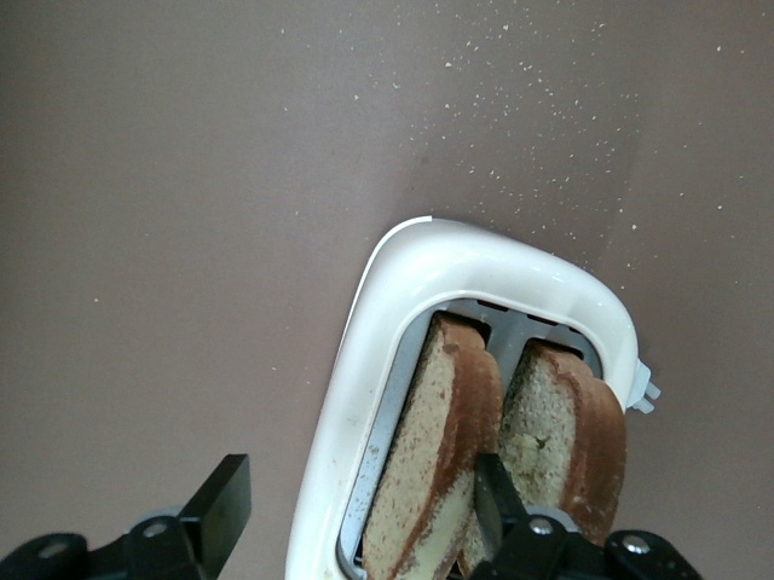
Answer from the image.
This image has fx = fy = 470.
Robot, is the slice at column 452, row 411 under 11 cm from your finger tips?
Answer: yes
